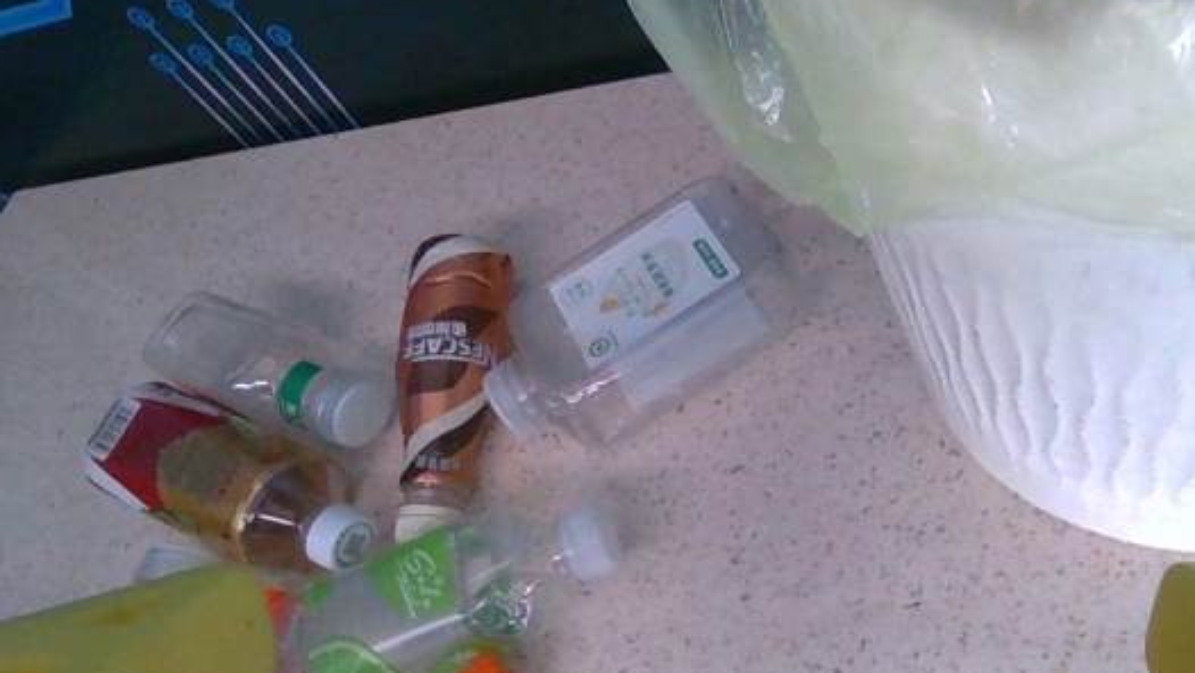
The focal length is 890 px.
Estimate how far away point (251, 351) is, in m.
0.502
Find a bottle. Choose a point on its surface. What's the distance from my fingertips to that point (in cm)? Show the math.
Where the fingertips would meet: pixel (707, 610), depth ~ 9.3 cm
Bottle: pixel (687, 292), depth ~ 43.2 cm
Ahead = object depth - fingertip depth = 43.2 - 9.3 = 33.9 cm
Right of the fingertips ~ -0.5 cm
Down from the fingertips ~ -2.9 cm
Total distance = sqrt(ahead**2 + right**2 + down**2) = sqrt(33.9**2 + (-0.5)**2 + (-2.9)**2) = 34.0 cm
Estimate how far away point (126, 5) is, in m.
0.616
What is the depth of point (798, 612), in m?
0.385
